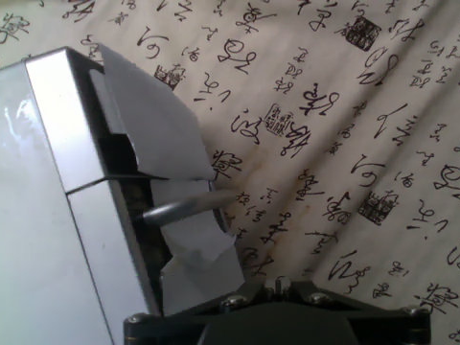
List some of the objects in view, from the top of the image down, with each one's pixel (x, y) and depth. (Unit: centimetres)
torn white paper: [165, 135], 31.8 cm
silver metal rod: [167, 214], 26.7 cm
torn white paper: [198, 239], 32.8 cm
torn white paper: [184, 287], 28.1 cm

